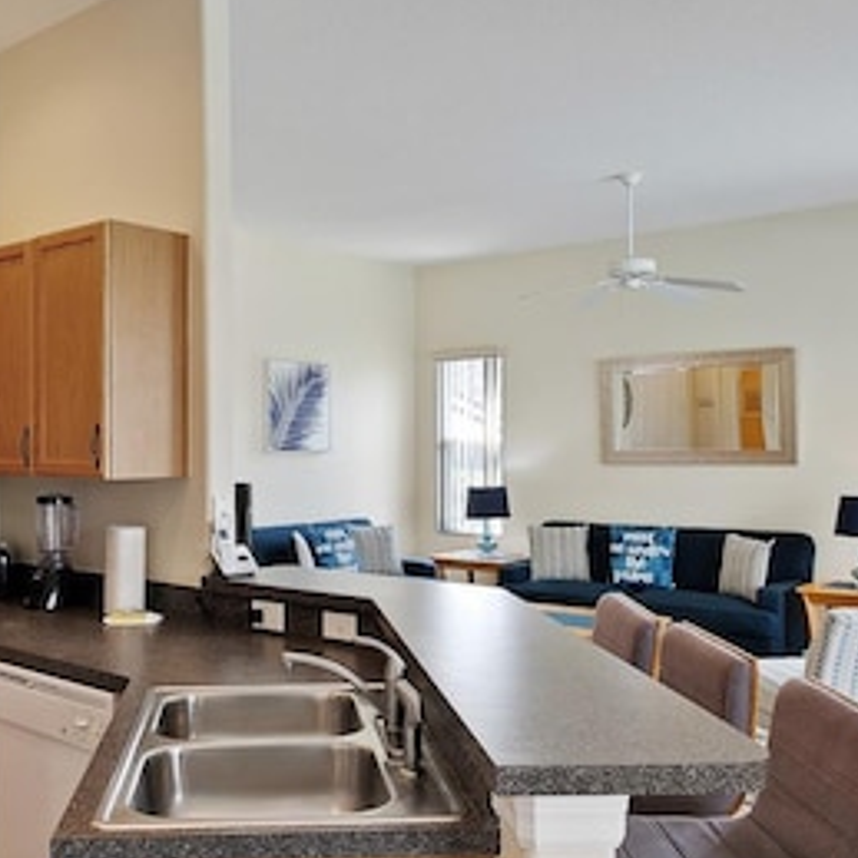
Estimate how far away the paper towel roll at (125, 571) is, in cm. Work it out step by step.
Opposite edges: (126, 525), (124, 613)
Real size ≈ 27.2 cm
Size in the image = √((126 - 124)² + (613 - 525)²) = 88 px
Focal length ≈ 1060 px
Depth = focal length · real size / size in the image = 1060 · 27.2 / 88 = 327.6 cm
